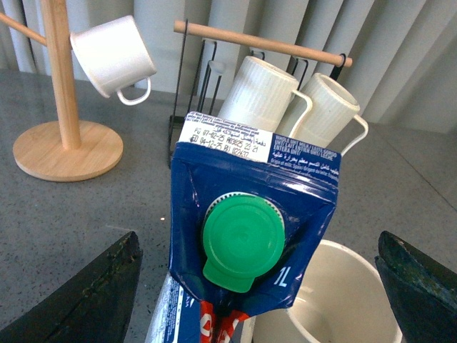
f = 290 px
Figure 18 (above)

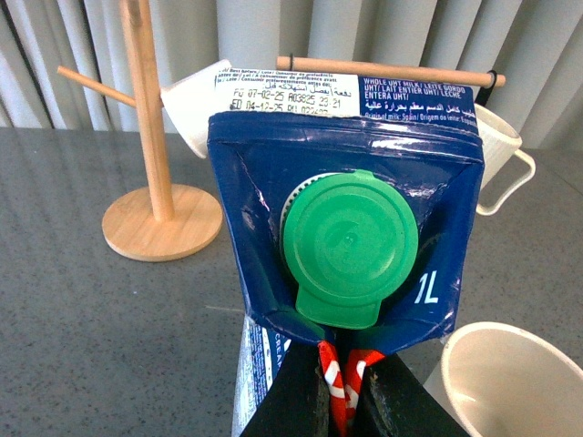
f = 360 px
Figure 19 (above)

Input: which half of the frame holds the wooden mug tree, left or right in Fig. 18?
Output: Left
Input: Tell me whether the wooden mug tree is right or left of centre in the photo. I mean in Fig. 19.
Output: Left
